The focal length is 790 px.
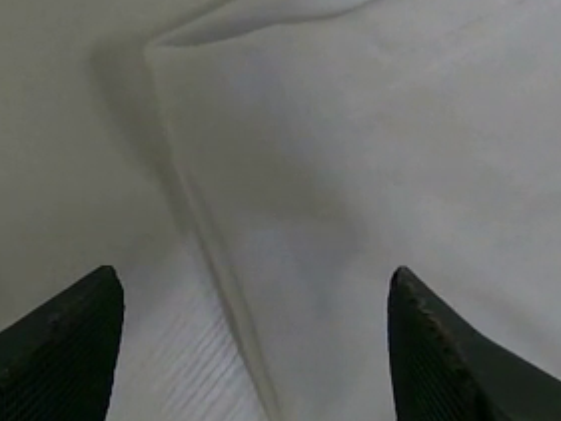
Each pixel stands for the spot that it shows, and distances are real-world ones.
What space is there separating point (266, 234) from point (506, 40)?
0.077m

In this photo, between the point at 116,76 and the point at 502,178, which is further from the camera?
the point at 502,178

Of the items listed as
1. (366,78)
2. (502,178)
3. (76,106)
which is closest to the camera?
(76,106)

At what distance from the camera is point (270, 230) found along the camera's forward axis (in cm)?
18.2

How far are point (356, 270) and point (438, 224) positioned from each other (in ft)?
0.081

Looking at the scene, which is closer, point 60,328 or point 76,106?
point 60,328

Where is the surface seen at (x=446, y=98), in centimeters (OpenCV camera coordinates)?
(4.1, -2.8, 19.2)

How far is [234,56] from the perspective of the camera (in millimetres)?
170

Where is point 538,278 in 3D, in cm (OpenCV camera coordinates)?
(7.1, 1.8, 21.5)

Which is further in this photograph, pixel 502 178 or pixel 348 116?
pixel 502 178

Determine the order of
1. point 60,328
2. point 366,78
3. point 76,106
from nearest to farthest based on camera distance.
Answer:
point 60,328
point 76,106
point 366,78

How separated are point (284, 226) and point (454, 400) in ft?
0.315

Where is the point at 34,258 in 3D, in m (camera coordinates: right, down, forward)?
(-0.051, 0.010, 0.164)

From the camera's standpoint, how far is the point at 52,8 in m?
0.155

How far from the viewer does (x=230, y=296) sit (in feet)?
0.597

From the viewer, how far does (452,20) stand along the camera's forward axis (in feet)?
0.617

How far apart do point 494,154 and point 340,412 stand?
0.077m

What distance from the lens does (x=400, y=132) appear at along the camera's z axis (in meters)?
0.189

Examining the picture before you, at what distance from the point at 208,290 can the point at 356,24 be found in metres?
0.070

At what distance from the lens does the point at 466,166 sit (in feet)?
0.650

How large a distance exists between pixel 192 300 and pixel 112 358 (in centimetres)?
3.9

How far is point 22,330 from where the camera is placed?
0.110 m

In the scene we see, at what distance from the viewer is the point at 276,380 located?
0.191 meters
